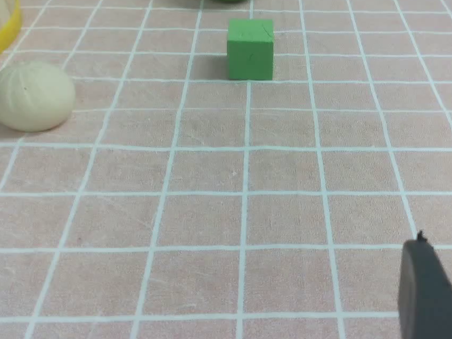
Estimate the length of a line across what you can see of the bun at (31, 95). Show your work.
Real size ≈ 4.6 cm
Endpoints: (31, 60), (31, 132)
Apparent size = 132 - 60 = 72 px
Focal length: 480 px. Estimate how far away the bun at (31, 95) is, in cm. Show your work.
Depth = focal length * real size / apparent size = 480 * 4.6 / 72 = 30.7 cm
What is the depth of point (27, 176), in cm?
29.5
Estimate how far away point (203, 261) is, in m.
0.25
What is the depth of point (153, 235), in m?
0.27
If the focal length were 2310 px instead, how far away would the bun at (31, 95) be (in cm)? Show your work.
Depth = focal length * real size / apparent size = 2310 * 4.6 / 72 = 147.6 cm
